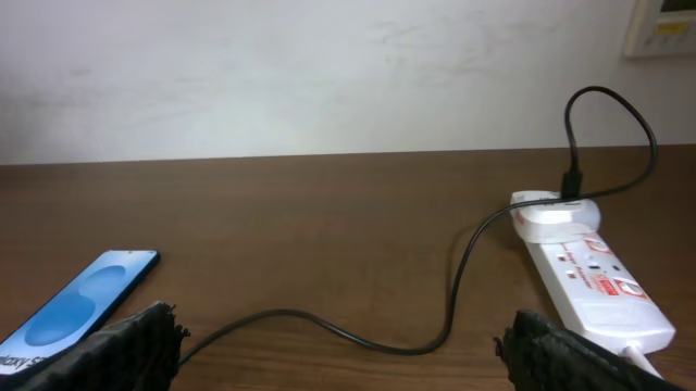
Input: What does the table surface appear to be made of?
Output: The table surface appears to be made of wood or a wood-effect material.
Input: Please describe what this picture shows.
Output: The picture shows a brown table against a pale wall, with a phone-like device on the left, a white power strip on the right and a dark cable running across the surface, while two dark gripper fingers appear at the lower edge.
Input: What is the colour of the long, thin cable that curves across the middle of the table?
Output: Black
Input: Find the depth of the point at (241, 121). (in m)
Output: 0.628 m
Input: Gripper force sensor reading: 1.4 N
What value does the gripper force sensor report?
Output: 1.4 N
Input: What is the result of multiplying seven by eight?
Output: Fifty-six
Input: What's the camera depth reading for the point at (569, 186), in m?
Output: 0.333 m
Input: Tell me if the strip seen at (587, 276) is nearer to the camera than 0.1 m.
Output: no
